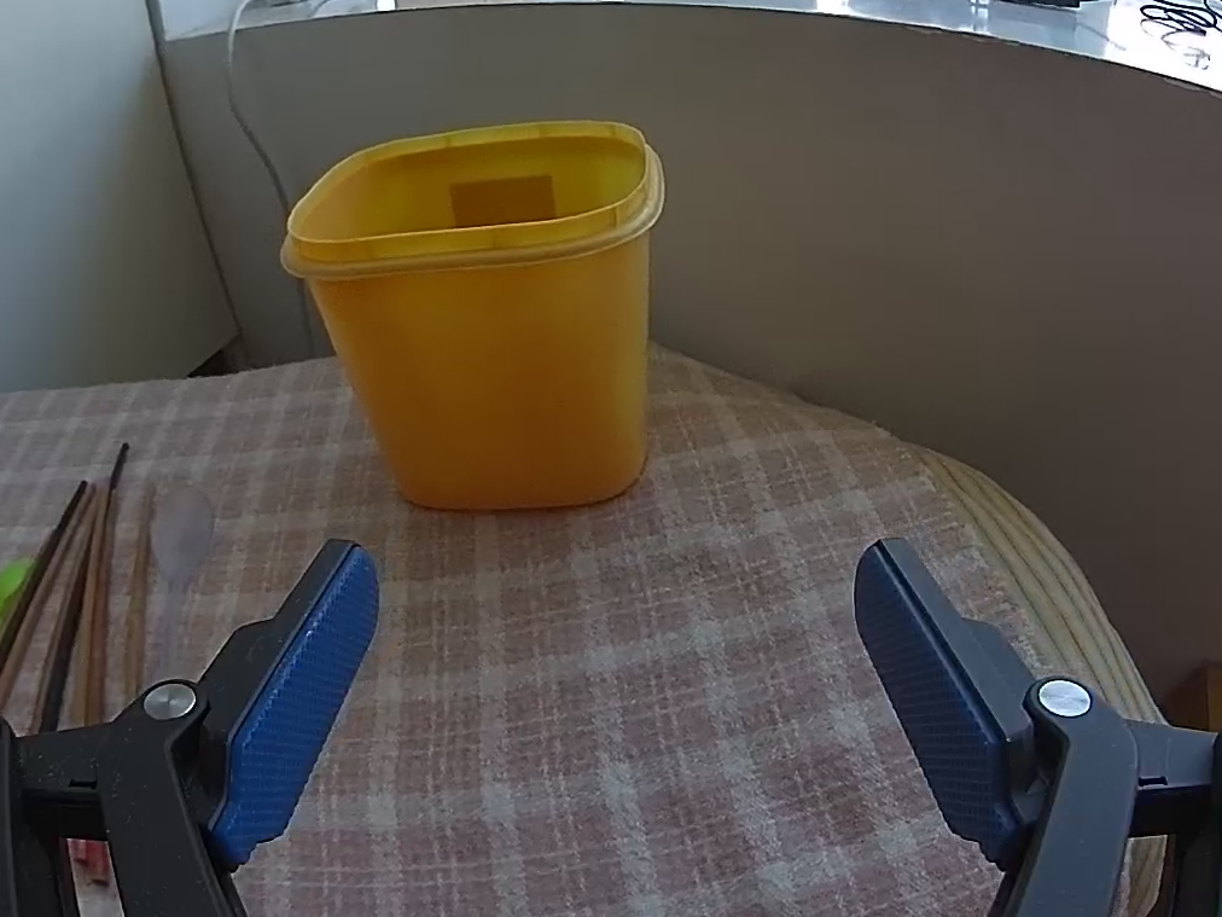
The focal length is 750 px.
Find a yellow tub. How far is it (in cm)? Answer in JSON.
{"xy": [481, 271], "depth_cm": 24.0}
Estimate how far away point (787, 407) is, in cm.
37.9
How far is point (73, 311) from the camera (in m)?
0.517
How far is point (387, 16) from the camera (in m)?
0.431
